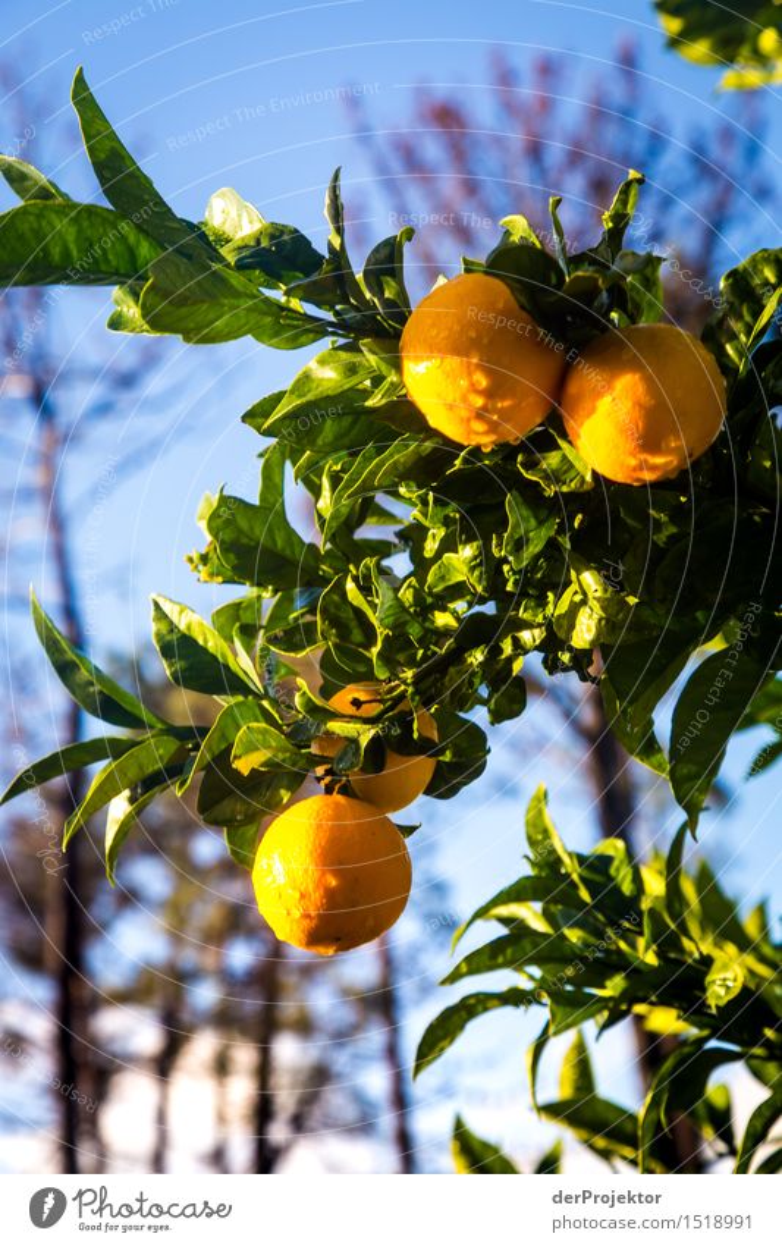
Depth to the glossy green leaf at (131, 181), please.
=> Somewhere near 77.8 centimetres.
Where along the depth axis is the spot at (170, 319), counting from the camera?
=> About 79.0 centimetres.
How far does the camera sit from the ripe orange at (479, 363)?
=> Looks like 73.8 centimetres.
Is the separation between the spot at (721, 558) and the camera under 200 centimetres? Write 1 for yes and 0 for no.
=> 1
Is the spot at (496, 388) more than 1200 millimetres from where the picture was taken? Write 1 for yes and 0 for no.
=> 0
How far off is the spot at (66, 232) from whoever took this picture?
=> 78.1 centimetres, roughly.
